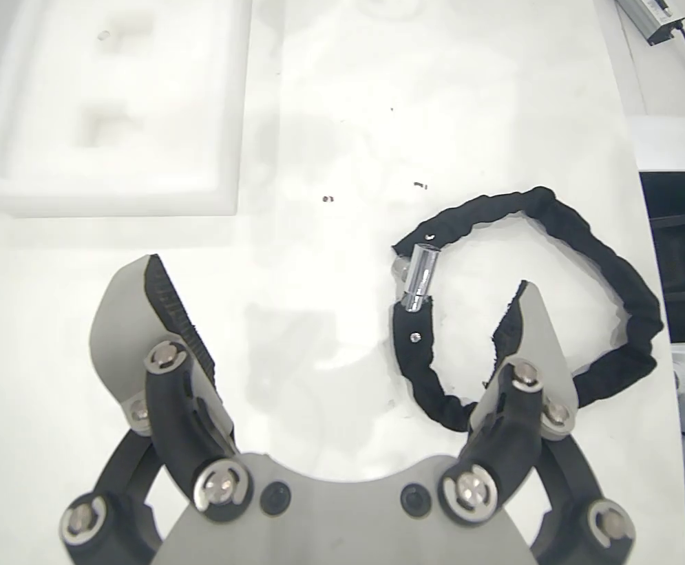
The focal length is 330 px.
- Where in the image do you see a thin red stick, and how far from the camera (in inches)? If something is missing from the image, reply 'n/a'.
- n/a
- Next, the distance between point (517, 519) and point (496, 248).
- 8.1 in
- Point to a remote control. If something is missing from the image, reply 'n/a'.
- n/a
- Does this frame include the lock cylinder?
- Yes
